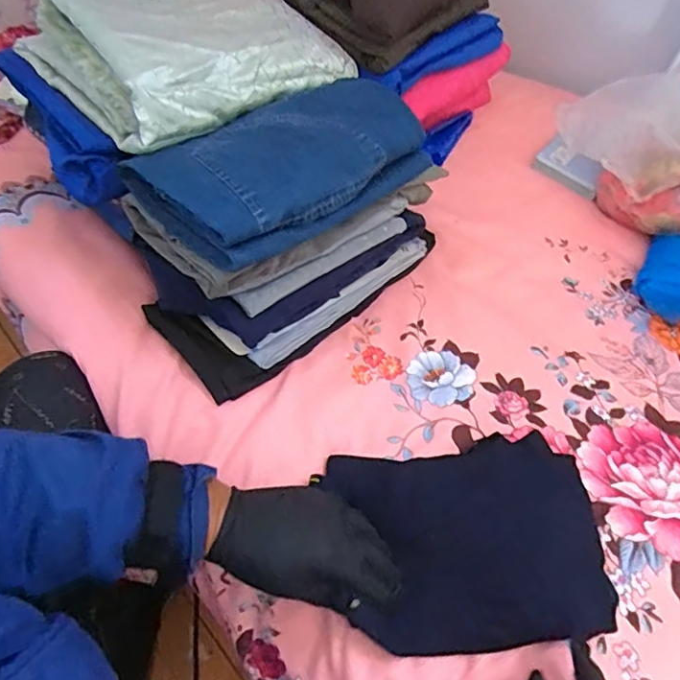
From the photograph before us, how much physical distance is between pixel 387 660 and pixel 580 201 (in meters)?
0.643

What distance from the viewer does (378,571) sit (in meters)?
0.433

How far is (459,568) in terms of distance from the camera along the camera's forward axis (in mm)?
457

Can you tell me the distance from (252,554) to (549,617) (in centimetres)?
22.5

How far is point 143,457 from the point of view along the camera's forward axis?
0.396 m

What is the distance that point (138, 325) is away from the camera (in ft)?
1.811

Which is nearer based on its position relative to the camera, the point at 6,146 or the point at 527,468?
the point at 527,468

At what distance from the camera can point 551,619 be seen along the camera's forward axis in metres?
0.441

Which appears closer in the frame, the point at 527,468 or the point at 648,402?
the point at 527,468

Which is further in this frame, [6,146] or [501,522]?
[6,146]

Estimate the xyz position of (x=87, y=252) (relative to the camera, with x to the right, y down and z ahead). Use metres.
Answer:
(-0.278, -0.096, 0.600)

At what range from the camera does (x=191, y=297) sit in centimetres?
54.1

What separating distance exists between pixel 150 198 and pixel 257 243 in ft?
0.405

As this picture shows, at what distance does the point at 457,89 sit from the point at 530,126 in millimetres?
164

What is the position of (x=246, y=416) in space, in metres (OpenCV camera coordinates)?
(-0.086, 0.070, 0.521)

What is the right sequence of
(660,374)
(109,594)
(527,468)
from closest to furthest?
1. (527,468)
2. (660,374)
3. (109,594)

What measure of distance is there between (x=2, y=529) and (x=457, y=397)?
0.387 metres

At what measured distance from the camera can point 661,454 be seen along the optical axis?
54.0 cm

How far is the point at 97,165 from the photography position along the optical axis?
19.82 inches

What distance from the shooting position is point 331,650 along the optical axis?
44.3 cm

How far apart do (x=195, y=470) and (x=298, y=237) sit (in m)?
0.215

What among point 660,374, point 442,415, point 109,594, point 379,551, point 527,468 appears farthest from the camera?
point 109,594

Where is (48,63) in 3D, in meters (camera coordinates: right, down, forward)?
(-0.284, -0.269, 0.515)
